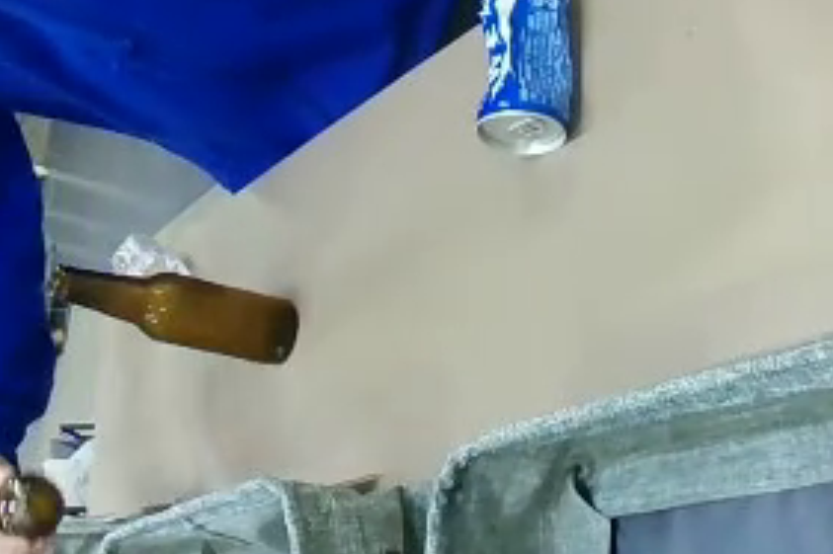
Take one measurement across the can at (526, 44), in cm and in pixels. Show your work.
Real size: about 4.7 cm
Edges: (487, 44), (570, 44)
Size in pixels = 570 - 487 = 83 px
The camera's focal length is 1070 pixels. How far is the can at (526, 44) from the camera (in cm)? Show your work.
Depth = focal length * real size / size in pixels = 1070 * 4.7 / 83 = 60.6 cm
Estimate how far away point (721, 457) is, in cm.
46.1
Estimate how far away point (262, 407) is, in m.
0.845
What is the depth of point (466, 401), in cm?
63.3
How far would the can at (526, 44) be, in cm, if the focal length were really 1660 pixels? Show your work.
Depth = focal length * real size / size in pixels = 1660 * 4.7 / 83 = 94.0 cm
